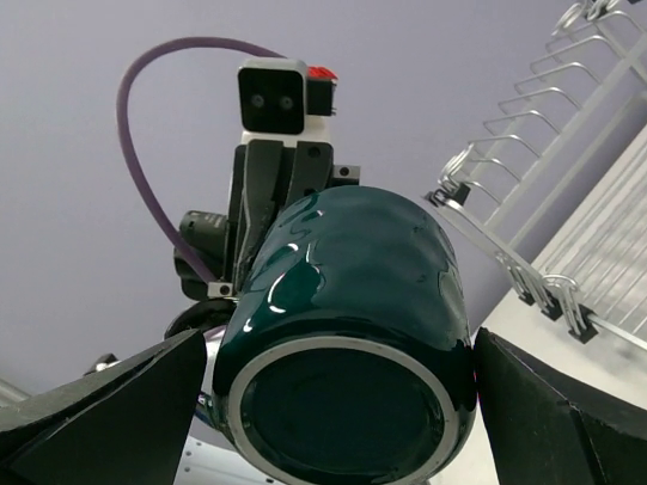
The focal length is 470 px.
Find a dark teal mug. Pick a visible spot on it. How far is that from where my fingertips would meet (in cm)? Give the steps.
Where the fingertips would meet: pixel (336, 342), depth ≈ 14.9 cm
Dark teal mug: pixel (346, 394), depth ≈ 13.2 cm
Forward = object depth - fingertip depth = 13.2 - 14.9 = -1.7 cm
Right of the fingertips ≈ 0.3 cm
Down from the fingertips ≈ 1.3 cm
Distance = sqrt(forward^2 + right^2 + down^2) = sqrt((-1.7)^2 + 0.3^2 + 1.3^2) = 2.2 cm
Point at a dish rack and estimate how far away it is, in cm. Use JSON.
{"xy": [635, 269], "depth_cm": 56.4}
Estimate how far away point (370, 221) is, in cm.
16.3
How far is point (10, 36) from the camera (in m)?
0.632
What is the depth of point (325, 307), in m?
0.124
